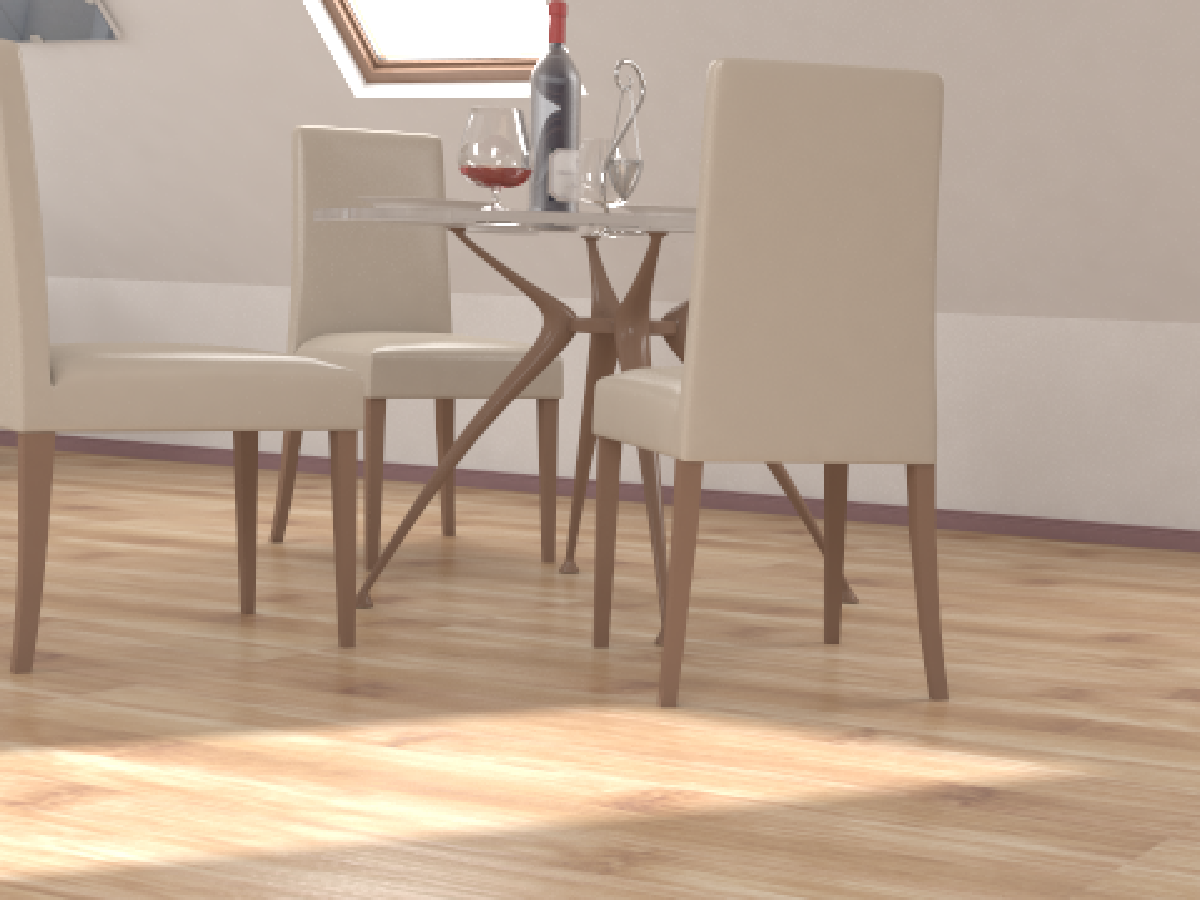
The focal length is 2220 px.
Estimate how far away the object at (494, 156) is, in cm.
400.0
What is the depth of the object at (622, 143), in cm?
443.2
